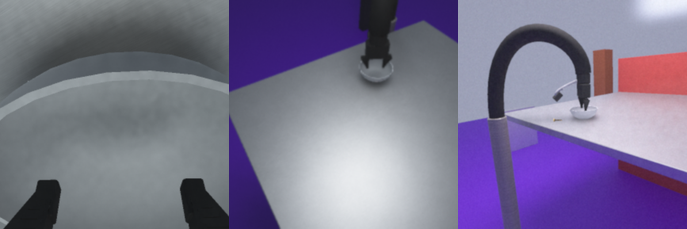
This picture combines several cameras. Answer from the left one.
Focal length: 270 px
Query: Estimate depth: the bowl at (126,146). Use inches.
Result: About 6.5 inches.
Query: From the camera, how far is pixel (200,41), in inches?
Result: About 4.6 inches.
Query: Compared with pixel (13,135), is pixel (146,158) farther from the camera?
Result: Yes.
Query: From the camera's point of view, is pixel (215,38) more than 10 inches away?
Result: No.
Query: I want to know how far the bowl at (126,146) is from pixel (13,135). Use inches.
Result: About 2.6 inches.
